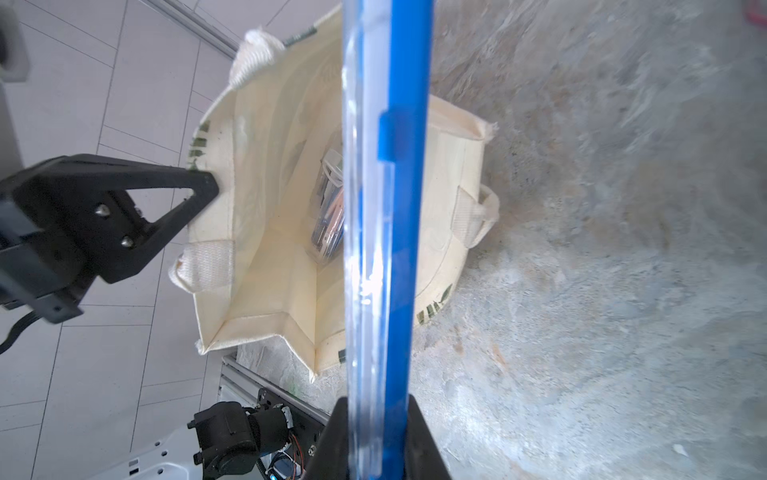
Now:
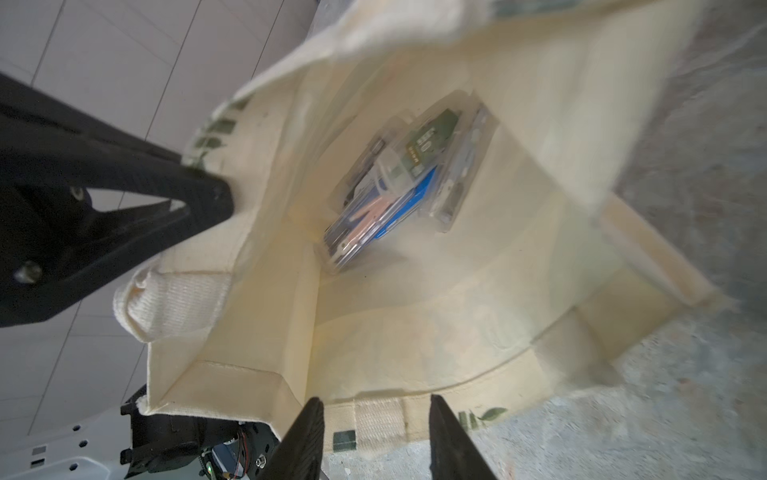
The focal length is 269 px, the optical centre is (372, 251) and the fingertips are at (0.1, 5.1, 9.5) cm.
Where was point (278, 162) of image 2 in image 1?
[237, 159]
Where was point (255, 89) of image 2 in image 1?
[208, 116]
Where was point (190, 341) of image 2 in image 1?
[220, 297]
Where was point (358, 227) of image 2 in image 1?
[332, 220]
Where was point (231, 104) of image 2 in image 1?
[200, 127]
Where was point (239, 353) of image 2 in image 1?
[257, 307]
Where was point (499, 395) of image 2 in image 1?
[446, 279]
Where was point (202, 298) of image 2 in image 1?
[218, 259]
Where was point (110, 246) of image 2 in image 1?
[161, 226]
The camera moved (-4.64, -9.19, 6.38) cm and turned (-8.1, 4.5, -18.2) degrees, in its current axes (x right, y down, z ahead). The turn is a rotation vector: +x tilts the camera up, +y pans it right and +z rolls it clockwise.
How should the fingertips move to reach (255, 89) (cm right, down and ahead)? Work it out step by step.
Match in image 1: (208, 116)
Lens distortion: small, but non-square pixels can throw off triangulation
Estimated depth ≈ 7.8 cm
Right of the camera ≈ -3.4 cm
Down from the camera ≈ -4.4 cm
Offset = (right, down, depth) − fingertips = (-3.4, -4.4, 7.8) − (0.1, 5.1, 9.5) = (-3.5, -9.5, -1.7) cm
Between the fingers? no
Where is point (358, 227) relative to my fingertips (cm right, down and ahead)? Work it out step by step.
Match in image 1: (332, 220)
Lens distortion: small
Corrected for the turn = (332, 220) rotated by (8.1, -4.5, 18.2) degrees = (327, 165)
Shift in y = 165 − 227 = -62 px
Pixels from centre = 165 − 251 = -86 px
Depth = (focal length × move down − pixels from centre × move ahead) / shift = (269 × (-9.19) − (-86) × 6.38) / (-62) = (-2472.11 − (-548.68)) / (-62) = -1923.43 / (-62) = 31.0 cm
Right of the camera ≈ -1.7 cm
Down from the camera ≈ -2.5 cm
Offset = (right, down, depth) − fingertips = (-1.7, -2.5, 31.0) − (0.1, 5.1, 9.5) = (-1.8, -7.6, 21.5) cm
Between the fingers? no
